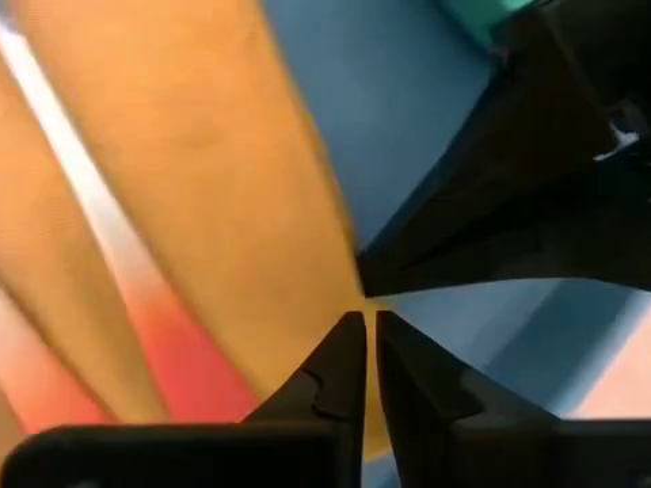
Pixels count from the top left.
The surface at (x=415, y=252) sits 13 centimeters from the camera.
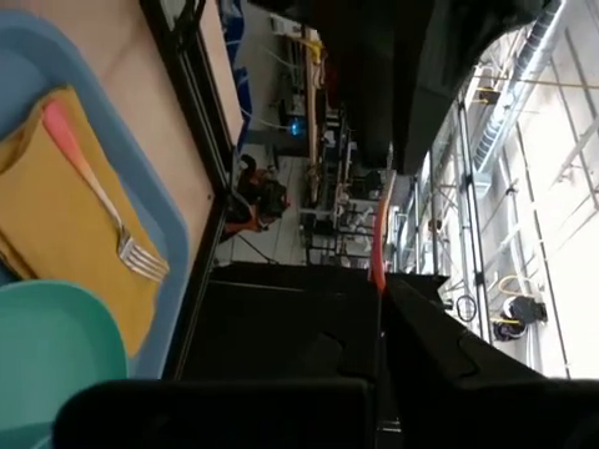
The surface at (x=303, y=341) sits 256 centimeters from the camera.
